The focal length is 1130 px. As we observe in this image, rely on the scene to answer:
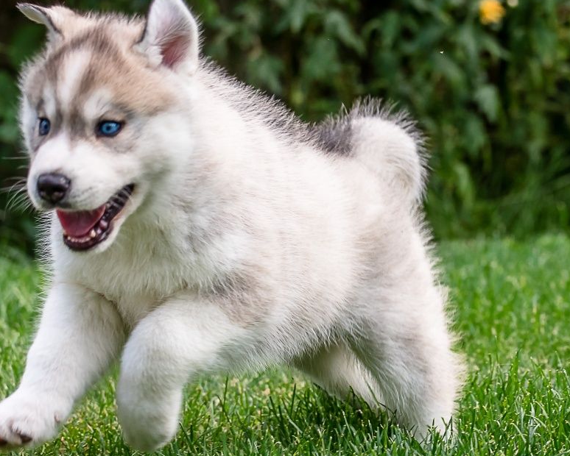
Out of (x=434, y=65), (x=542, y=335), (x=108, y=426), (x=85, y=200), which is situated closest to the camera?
(x=85, y=200)

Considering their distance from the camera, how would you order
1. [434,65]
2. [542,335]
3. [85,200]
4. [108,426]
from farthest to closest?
1. [434,65]
2. [542,335]
3. [108,426]
4. [85,200]

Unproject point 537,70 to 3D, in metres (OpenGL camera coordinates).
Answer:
(1.47, 0.92, -6.59)

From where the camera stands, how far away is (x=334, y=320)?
124 inches

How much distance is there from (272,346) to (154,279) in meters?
0.40

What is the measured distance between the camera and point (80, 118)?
2.63 metres

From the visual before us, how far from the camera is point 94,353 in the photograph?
2850mm

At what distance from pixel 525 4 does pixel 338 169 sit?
3.41 meters

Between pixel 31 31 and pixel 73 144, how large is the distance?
431 centimetres

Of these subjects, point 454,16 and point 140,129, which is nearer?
point 140,129

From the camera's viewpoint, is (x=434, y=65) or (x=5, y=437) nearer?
(x=5, y=437)

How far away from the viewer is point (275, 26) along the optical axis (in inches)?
252

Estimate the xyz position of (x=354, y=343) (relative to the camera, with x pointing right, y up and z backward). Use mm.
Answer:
(201, -333, -3257)

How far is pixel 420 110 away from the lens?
6431 mm

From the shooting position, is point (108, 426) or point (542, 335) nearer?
point (108, 426)

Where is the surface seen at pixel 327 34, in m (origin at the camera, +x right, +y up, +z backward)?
(0.23, 1.03, -6.04)

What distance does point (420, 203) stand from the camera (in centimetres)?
366

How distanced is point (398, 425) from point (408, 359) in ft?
0.70

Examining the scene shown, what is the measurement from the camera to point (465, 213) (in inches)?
263

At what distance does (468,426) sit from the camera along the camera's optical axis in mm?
3104

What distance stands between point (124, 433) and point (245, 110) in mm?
972

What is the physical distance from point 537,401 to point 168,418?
114 cm

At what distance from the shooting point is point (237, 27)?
606 cm
